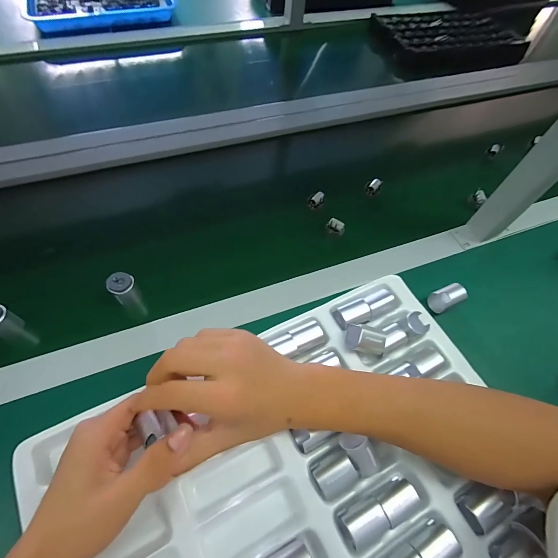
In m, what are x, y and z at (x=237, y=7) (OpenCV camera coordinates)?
(-0.116, -0.745, 0.903)

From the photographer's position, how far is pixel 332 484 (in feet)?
0.92

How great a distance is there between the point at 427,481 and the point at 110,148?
690 millimetres

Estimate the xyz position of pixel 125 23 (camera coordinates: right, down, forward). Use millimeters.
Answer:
(-351, -580, 741)

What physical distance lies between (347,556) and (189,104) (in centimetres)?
89.4

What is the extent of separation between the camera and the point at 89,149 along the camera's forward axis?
1.869ft

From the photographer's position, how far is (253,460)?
310mm

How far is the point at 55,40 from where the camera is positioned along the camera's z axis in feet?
2.30

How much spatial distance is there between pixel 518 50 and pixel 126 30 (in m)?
0.99

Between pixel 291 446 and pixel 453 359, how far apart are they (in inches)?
8.42

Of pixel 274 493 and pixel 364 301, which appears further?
pixel 364 301

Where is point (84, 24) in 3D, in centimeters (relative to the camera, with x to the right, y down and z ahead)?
(-43.6, -56.6, 72.5)

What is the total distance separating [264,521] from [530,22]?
1.61 m

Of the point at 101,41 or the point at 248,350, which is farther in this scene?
the point at 101,41

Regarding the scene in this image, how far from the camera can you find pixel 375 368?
0.35 metres

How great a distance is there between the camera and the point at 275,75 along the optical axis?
916 millimetres

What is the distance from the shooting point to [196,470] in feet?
0.94

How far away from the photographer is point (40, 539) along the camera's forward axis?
20.2cm

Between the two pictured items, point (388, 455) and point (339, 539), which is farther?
point (388, 455)

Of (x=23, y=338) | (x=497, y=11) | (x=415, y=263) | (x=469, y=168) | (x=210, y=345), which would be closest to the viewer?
(x=210, y=345)

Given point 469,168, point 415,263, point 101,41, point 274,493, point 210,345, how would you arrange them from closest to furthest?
1. point 210,345
2. point 274,493
3. point 415,263
4. point 469,168
5. point 101,41

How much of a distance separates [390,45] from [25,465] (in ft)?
3.46

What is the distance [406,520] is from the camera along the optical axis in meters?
0.28
